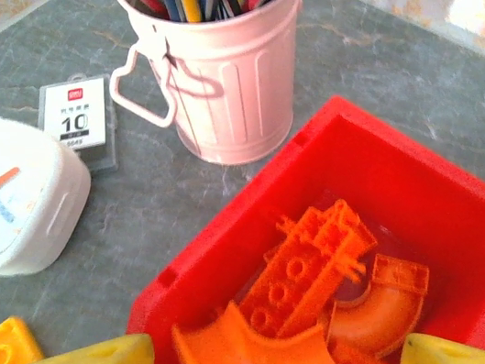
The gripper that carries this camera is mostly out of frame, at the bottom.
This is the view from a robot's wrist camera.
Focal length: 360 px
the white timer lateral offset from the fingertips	left 145 millimetres
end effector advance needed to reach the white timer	132 millimetres
